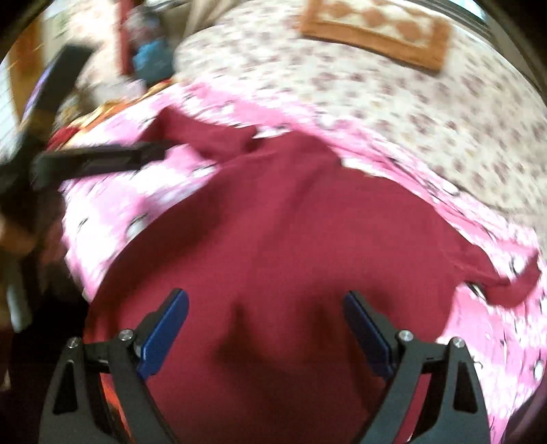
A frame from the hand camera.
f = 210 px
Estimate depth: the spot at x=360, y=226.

9.5 in

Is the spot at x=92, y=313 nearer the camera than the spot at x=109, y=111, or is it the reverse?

The spot at x=92, y=313

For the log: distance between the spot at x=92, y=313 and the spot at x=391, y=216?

15.4 in

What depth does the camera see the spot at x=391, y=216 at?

10.1 in

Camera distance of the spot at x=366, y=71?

13.9 in

